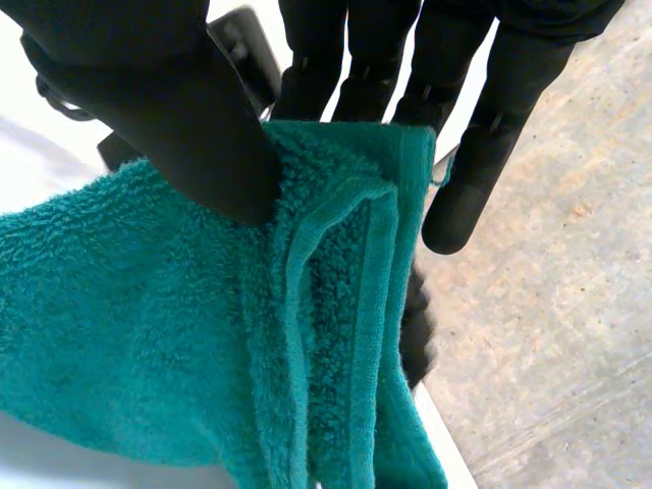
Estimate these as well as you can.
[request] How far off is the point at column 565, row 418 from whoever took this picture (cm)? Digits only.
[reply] 58.5
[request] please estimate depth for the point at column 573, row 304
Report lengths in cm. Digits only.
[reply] 64.3
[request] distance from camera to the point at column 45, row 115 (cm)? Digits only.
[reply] 47.3
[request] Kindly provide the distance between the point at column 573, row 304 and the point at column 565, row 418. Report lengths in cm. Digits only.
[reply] 17.5
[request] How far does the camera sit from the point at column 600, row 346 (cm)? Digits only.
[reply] 59.3
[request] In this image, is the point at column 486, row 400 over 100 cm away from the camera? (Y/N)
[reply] N
